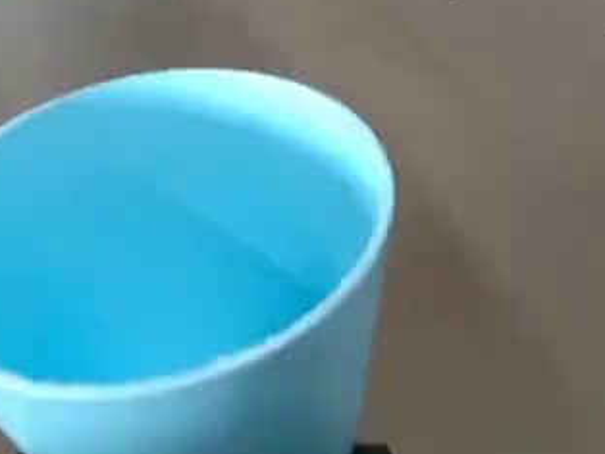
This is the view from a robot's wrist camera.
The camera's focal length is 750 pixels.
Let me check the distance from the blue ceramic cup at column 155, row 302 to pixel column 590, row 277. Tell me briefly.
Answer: About 4.7 inches apart.
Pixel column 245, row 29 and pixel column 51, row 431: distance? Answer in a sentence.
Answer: It's about 10.6 inches.
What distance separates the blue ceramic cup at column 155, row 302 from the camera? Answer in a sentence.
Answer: Its depth is about 6.5 inches.
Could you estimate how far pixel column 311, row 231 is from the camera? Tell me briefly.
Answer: 6.0 inches.
